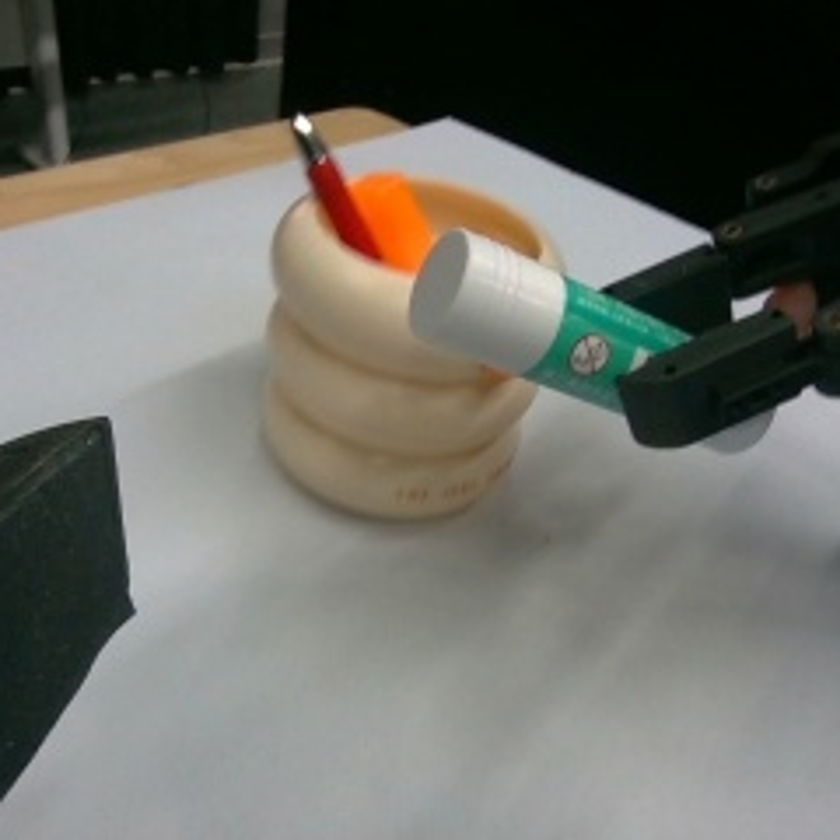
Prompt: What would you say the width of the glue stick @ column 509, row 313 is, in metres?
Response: 0.023 m

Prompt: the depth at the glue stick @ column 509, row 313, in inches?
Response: 6.2 in

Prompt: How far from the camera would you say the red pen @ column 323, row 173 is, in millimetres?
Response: 249 mm

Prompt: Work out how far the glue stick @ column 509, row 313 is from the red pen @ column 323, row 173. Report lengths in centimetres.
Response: 11.9 cm

